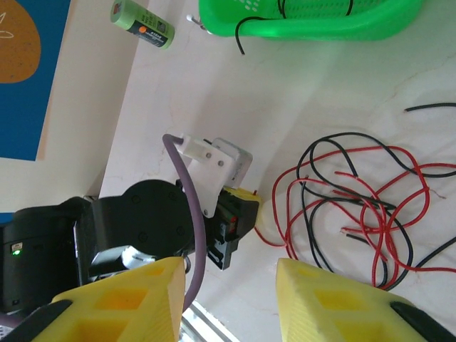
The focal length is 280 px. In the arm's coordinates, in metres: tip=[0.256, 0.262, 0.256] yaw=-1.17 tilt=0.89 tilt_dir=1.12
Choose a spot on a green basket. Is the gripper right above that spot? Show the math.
Green basket: pixel (363, 26)
Going straight down, the gripper lands at: (381, 235)
Gap right in the picture ≈ 0.018 m (measured in the arm's xy plane; from this camera angle, the point appears left of the landing spot)
Gap up in the picture ≈ 0.168 m
Picture right, in the arm's axes = (cos(yaw), sin(yaw)) = (cos(-1.17), sin(-1.17)) = (0.390, -0.921)
Picture up, in the arm's axes = (-sin(yaw), cos(yaw)) = (0.921, 0.390)
Move = gap right · picture right + gap up · picture up = 0.018 · (0.390, -0.921) + 0.168 · (0.921, 0.390) = (0.162, 0.049) m
New position = tip + move = (0.256, 0.262) + (0.162, 0.049) = (0.418, 0.311) m
Distance to move = √(0.162² + 0.049²) = 0.169 m
Lined up (within 0.02 m)? 0.169 ≥ 0.02, so no
